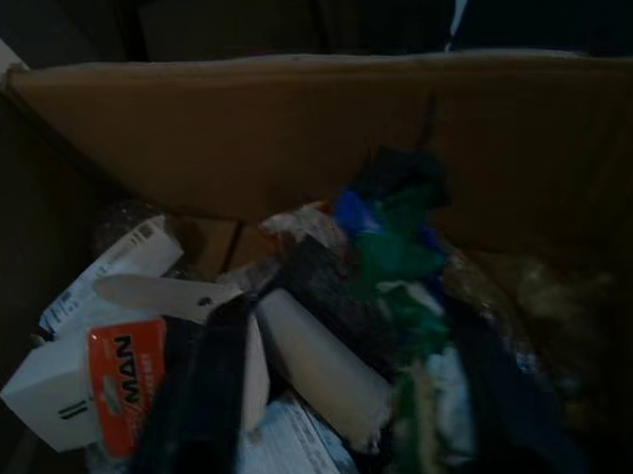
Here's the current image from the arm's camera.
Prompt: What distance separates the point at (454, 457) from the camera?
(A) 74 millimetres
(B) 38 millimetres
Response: A

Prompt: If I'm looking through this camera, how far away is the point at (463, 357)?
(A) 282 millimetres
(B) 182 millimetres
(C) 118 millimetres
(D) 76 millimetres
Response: D

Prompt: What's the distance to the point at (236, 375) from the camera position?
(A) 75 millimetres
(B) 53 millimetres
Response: A

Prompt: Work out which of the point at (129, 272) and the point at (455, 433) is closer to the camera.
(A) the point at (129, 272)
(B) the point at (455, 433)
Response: B

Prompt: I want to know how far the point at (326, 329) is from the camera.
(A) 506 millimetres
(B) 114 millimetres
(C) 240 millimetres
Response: C

